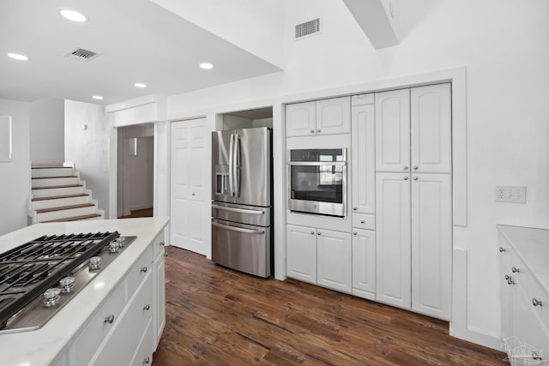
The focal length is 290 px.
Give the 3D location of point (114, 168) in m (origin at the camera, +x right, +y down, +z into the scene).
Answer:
(-3.05, -0.28, 5.52)

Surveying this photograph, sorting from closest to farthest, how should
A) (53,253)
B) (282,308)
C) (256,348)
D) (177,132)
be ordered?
(53,253) → (256,348) → (282,308) → (177,132)

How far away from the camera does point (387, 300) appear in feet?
8.79

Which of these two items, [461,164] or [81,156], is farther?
[81,156]

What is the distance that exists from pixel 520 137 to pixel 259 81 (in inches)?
99.4

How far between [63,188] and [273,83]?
15.5ft

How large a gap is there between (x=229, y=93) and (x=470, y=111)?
266 centimetres

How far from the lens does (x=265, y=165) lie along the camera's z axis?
3301 mm

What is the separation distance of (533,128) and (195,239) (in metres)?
3.96

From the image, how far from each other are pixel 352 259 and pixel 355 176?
0.82m

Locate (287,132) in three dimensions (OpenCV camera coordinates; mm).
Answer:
(149, -567, 3246)

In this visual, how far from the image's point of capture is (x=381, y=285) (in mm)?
2703

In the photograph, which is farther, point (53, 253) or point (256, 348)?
point (256, 348)

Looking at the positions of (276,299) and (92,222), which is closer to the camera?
(92,222)

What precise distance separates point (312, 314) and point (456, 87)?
2192mm

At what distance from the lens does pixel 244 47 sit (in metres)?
2.65

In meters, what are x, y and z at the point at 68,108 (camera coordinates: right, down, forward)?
(-4.48, -1.62, 6.29)

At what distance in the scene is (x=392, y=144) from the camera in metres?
2.60

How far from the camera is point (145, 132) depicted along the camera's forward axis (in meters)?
6.11

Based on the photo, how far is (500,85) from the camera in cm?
207

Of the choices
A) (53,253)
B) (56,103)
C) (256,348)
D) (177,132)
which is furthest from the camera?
(56,103)

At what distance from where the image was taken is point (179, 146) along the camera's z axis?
446 centimetres

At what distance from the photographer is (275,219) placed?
11.0ft
